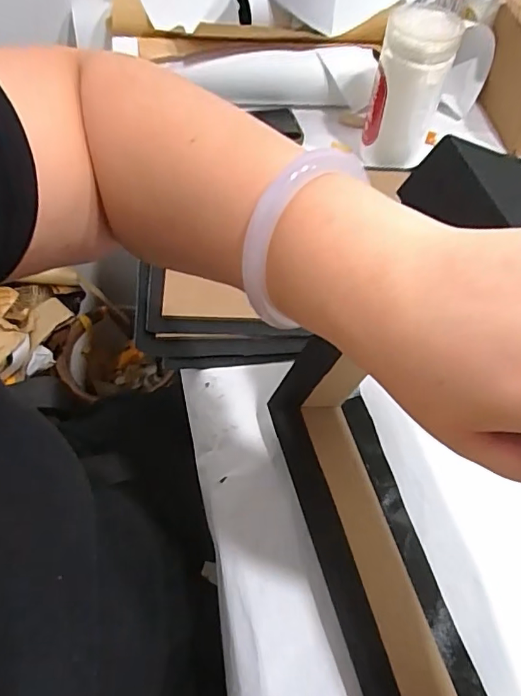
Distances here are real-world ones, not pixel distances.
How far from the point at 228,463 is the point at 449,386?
0.281 meters

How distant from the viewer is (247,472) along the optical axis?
1.418 ft

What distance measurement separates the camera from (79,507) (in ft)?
0.945

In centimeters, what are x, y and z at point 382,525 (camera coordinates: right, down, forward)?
(10.8, 16.0, 38.8)

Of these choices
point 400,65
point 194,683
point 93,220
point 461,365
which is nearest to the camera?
point 461,365

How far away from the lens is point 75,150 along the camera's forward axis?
0.979ft

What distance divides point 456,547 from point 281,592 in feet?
0.545

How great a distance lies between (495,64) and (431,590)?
2.432 feet

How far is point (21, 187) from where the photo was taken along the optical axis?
0.278m

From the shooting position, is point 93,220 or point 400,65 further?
point 400,65

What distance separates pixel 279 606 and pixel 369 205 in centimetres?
29.7

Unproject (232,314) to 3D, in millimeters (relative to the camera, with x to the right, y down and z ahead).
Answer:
(-26, -21, 521)

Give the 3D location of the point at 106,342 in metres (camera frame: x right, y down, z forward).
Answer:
(-0.347, 0.018, 1.148)

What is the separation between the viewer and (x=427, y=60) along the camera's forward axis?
0.610 meters

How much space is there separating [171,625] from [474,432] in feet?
1.186

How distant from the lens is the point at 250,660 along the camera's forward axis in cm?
32.8

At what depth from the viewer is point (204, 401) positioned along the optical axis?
480 mm

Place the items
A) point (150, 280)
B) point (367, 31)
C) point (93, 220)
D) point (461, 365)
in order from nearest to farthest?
point (461, 365) → point (93, 220) → point (150, 280) → point (367, 31)

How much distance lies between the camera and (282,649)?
32.9 centimetres

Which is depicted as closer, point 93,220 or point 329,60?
point 93,220

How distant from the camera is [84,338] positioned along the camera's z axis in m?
1.140

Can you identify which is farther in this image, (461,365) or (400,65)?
(400,65)

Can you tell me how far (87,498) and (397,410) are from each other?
0.993 feet
